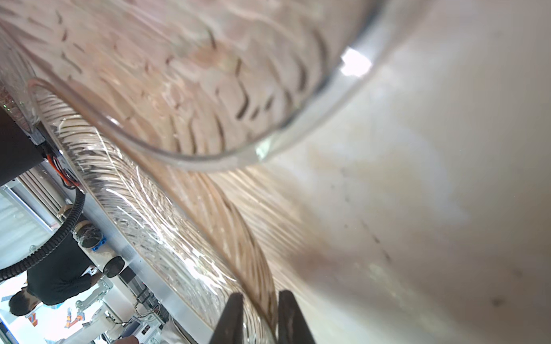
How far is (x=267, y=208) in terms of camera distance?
0.287 ft

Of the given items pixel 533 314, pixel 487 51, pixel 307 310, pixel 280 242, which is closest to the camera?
pixel 487 51

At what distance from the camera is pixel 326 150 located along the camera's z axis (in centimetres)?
5.8

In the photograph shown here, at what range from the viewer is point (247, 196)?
0.299 ft

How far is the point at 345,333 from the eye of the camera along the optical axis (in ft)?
0.359

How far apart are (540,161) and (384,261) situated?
0.040 meters

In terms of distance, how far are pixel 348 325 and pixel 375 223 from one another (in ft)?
0.190

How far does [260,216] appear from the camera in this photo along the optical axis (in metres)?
0.093

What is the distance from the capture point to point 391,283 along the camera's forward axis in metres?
0.073

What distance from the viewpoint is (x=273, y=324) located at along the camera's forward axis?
0.334ft

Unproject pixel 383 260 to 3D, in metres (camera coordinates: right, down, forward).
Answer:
(0.026, 0.020, 0.069)

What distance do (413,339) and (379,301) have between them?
0.047 ft

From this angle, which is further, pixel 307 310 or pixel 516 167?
pixel 307 310

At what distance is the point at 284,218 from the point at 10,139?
291mm

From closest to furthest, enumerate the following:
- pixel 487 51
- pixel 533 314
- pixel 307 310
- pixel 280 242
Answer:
pixel 487 51 → pixel 533 314 → pixel 280 242 → pixel 307 310

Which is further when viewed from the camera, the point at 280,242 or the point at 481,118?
the point at 280,242

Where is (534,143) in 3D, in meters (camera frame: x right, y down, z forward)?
(0.033, -0.004, 0.036)

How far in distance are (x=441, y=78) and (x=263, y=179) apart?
51mm

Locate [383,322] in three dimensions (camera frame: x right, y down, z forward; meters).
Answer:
(0.032, 0.042, 0.086)

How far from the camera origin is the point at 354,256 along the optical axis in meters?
0.075

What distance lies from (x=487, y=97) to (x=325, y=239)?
5.2 cm

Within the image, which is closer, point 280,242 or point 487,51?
point 487,51

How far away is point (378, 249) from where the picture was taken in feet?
0.222
